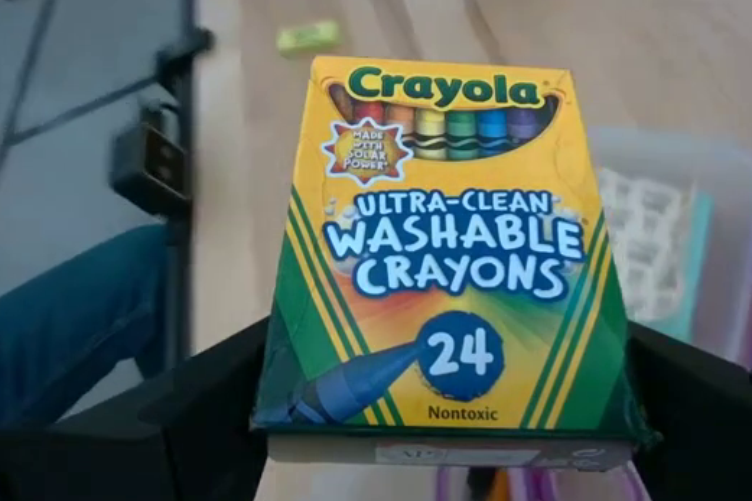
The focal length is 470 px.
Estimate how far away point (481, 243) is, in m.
0.091
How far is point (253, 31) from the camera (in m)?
0.392
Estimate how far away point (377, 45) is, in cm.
33.7
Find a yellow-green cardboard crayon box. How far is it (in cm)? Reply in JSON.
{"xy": [445, 254], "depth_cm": 8.9}
